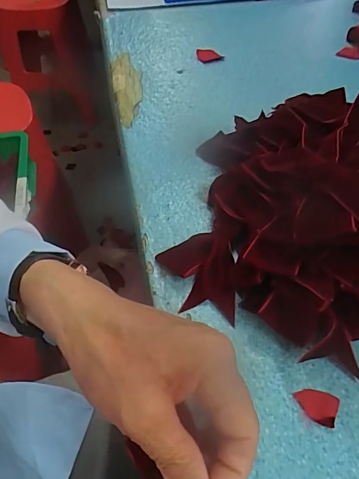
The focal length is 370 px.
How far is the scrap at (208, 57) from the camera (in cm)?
56.0
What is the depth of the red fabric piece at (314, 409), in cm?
24.9
